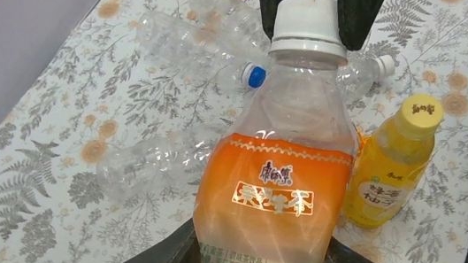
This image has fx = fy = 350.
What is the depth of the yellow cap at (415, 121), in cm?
24.1
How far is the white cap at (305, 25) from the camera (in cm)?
13.7
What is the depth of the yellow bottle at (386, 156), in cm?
30.6
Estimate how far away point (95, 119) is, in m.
0.541
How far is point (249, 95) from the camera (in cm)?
52.4
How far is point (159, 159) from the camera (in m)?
0.500
